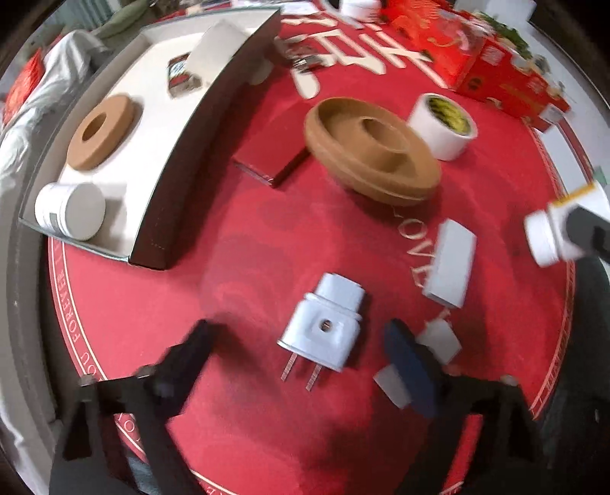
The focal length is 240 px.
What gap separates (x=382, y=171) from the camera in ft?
0.330

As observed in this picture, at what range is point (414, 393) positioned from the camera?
0.070m

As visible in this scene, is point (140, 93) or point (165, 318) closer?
point (165, 318)

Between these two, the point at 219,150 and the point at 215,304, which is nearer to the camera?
the point at 215,304

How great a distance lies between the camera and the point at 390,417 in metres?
0.100

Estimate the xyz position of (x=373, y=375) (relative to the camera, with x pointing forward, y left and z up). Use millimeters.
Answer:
(106, -38, -59)

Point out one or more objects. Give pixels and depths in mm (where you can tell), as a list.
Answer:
- white plug (324, 324): 100 mm
- shallow box (153, 213): 99 mm
- small jar (71, 211)
- brown ring (101, 131)

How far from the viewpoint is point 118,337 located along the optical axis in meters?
0.109

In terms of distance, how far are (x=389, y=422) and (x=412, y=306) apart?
0.067 m

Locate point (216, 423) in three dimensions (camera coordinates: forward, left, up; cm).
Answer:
(10.0, 4.6, -9.0)

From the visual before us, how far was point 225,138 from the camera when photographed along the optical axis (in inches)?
5.39

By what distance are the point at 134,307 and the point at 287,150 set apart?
5.11 inches

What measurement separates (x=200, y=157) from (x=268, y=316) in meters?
0.106

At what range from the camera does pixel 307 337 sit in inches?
3.82

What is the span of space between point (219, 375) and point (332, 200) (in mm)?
112

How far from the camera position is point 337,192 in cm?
12.7

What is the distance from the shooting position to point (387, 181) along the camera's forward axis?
0.092m
